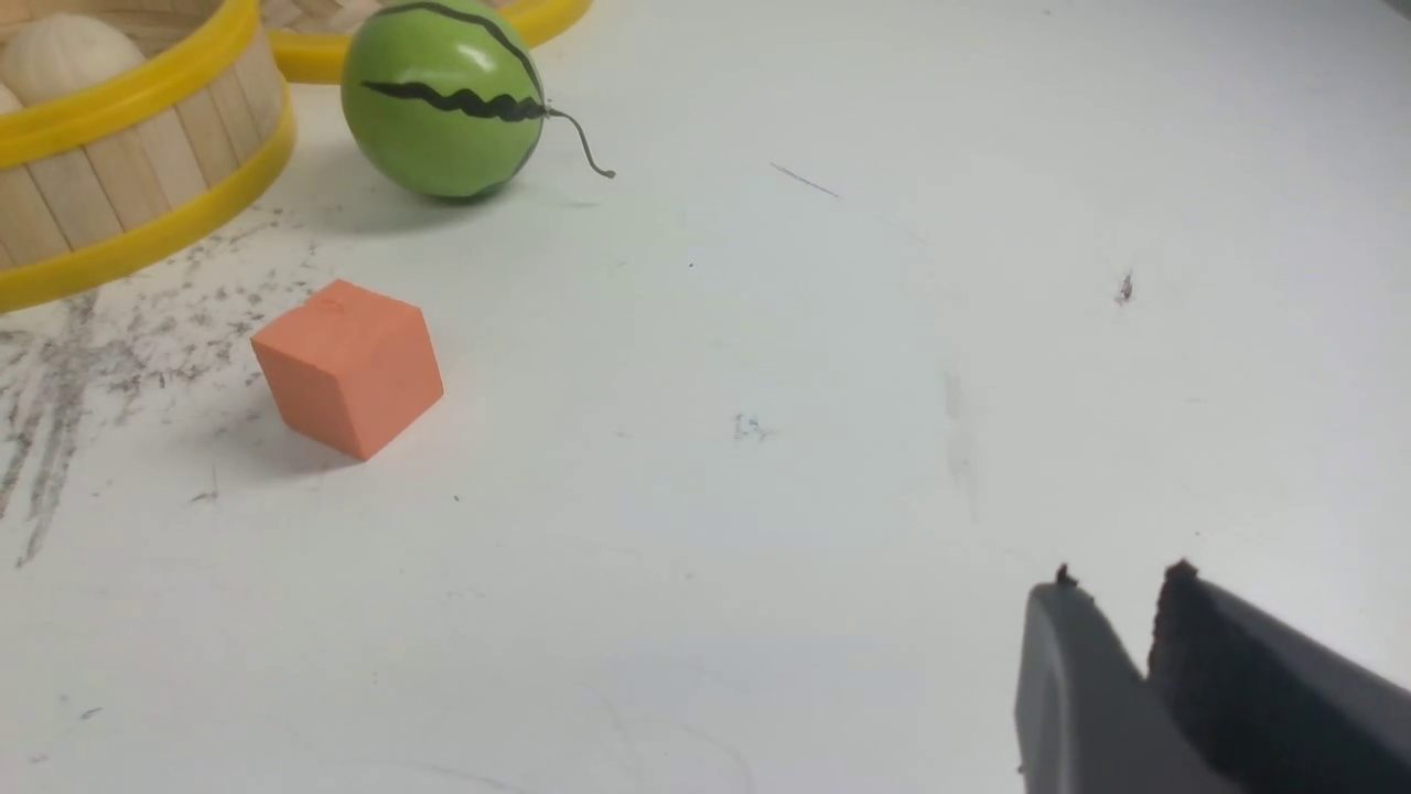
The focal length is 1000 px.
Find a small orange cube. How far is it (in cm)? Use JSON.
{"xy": [345, 356], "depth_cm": 28.7}
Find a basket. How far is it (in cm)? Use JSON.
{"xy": [139, 158], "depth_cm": 36.4}
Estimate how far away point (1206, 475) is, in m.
0.293
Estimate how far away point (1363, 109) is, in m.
0.455
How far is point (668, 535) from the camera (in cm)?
28.1
